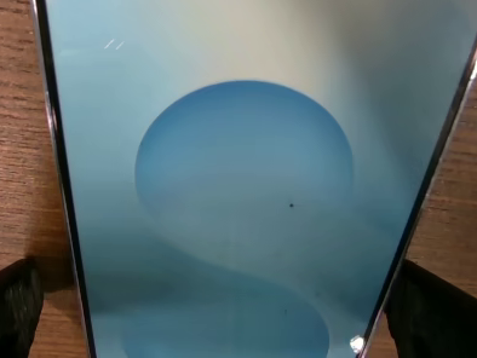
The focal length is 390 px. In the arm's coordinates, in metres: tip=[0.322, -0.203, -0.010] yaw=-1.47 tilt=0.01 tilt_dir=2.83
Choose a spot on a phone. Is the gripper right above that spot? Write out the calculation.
Phone: pixel (258, 47)
Where the gripper would land: (213, 280)
Gap right in the image ~ 0.007 m
Gap up in the image ~ 0.058 m
Image right, in the arm's axes = (cos(yaw), sin(yaw)) = (cos(-1.47), sin(-1.47)) = (0.101, -0.995)
Image up, in the arm's axes = (-sin(yaw), cos(yaw)) = (0.995, 0.101)
Move = gap right * image right + gap up * image up = 0.007 * (0.101, -0.995) + 0.058 * (0.995, 0.101) = (0.058, -0.001) m
Goal = tip + move = (0.322, -0.203) + (0.058, -0.001) = (0.380, -0.204) m
Length of the move = sqrt(0.058**2 + (-0.001)**2) = 0.058 m
Lined up (within 0.02 m)? 0.058 >= 0.02, so no
